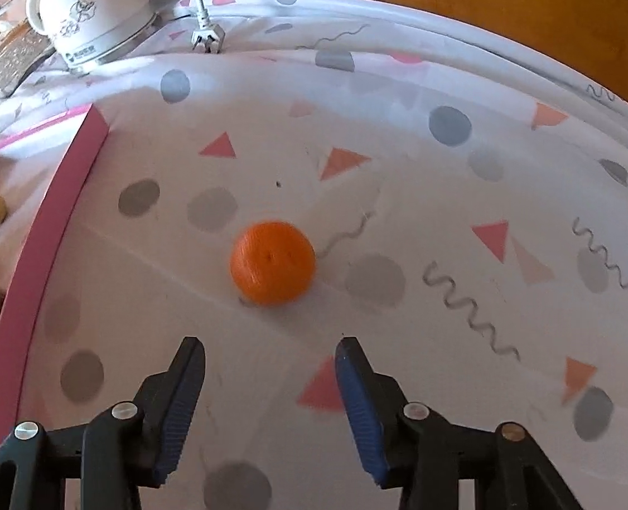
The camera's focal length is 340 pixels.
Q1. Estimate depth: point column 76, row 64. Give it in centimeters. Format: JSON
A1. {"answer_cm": 32.7}

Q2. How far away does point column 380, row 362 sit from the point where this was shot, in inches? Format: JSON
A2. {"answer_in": 6.0}

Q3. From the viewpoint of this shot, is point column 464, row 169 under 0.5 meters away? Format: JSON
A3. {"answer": true}

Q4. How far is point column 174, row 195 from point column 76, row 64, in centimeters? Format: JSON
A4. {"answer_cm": 33.9}

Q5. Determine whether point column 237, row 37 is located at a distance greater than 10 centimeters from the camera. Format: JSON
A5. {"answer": true}

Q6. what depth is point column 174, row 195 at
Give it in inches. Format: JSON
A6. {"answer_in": 7.9}

